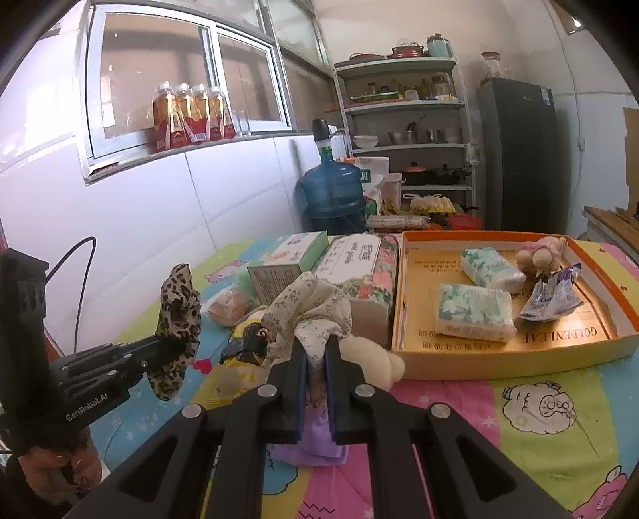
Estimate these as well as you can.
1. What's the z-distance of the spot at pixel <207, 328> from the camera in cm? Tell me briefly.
I'd estimate 28.8 cm.
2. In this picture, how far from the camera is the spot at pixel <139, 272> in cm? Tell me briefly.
The camera is 38.3 cm from the spot at pixel <139, 272>.
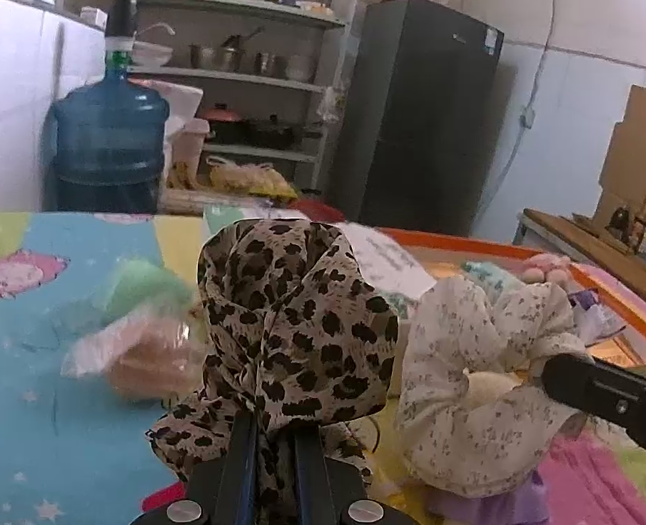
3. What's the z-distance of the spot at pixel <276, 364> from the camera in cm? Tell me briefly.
I'd estimate 10.6 cm.
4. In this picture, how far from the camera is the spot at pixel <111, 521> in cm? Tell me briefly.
The camera is 13.8 cm from the spot at pixel <111, 521>.
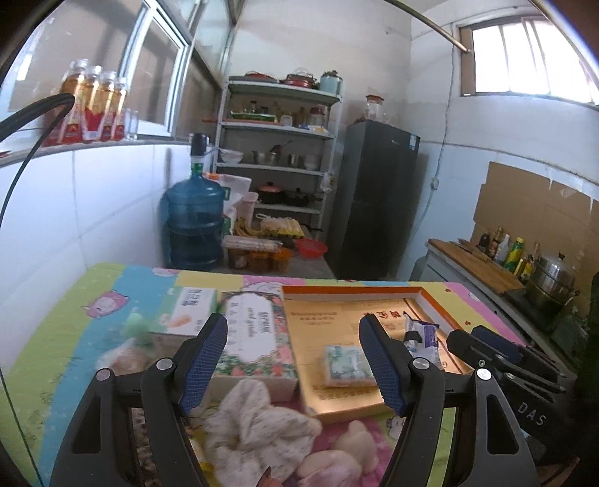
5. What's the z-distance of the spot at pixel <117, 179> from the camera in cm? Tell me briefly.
I'd estimate 47.2 cm.
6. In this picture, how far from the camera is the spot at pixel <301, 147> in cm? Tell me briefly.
The camera is 208.5 cm from the spot at pixel <301, 147>.
